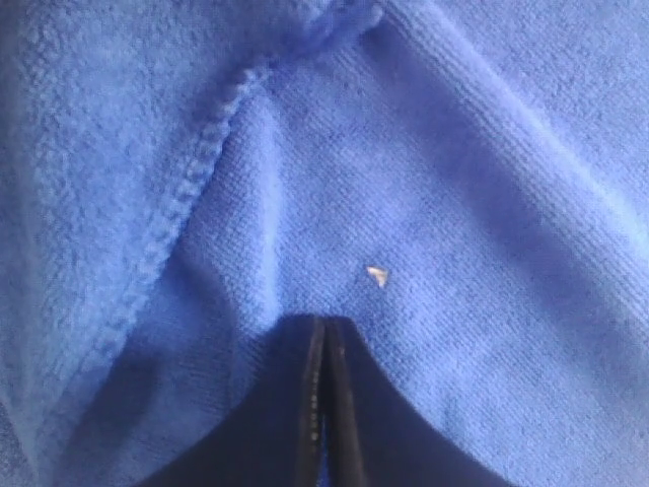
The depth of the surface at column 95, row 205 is 10 cm.
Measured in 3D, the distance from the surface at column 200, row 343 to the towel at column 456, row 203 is 7 cm.
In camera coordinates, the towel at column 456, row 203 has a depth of 12 cm.
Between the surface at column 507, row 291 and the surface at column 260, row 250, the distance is 6 cm.
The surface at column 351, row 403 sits 8 cm from the camera.
